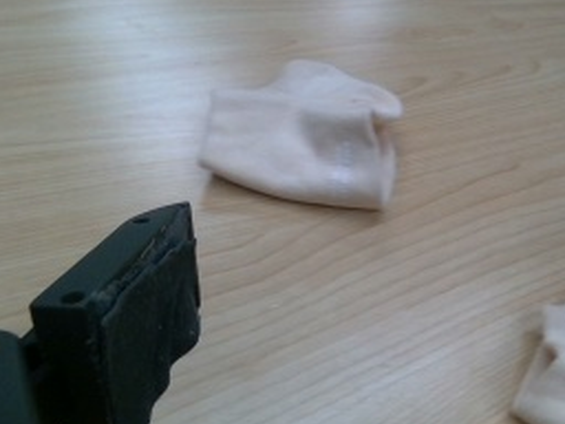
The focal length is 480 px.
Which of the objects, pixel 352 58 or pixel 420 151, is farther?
pixel 352 58

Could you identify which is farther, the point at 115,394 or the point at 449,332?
the point at 449,332

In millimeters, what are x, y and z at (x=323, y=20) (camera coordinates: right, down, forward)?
(31, -143, 360)

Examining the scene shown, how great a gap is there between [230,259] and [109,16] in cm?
21.2

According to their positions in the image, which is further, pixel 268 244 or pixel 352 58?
pixel 352 58

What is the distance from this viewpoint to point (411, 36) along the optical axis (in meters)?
0.362

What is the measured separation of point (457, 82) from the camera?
319 mm

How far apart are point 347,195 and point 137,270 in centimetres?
14.5

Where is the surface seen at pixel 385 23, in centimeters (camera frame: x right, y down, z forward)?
(8.2, -14.9, 37.3)

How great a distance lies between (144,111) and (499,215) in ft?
0.613

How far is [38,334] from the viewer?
2.64 inches

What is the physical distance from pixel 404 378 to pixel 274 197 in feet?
0.322

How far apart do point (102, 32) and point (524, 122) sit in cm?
26.8

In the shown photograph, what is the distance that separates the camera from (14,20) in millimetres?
303

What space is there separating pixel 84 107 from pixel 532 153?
24.7cm

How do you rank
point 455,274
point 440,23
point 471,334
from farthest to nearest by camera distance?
1. point 440,23
2. point 455,274
3. point 471,334

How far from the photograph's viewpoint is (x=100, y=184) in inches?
8.47

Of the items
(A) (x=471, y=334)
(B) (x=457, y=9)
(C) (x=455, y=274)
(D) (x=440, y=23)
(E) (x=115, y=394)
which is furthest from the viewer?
(B) (x=457, y=9)

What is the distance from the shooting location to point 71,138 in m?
0.235

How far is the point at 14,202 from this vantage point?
0.667 feet

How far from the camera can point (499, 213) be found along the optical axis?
9.03 inches

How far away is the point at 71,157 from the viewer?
0.739 ft

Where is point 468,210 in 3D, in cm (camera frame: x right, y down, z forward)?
(9.2, -0.1, 22.8)
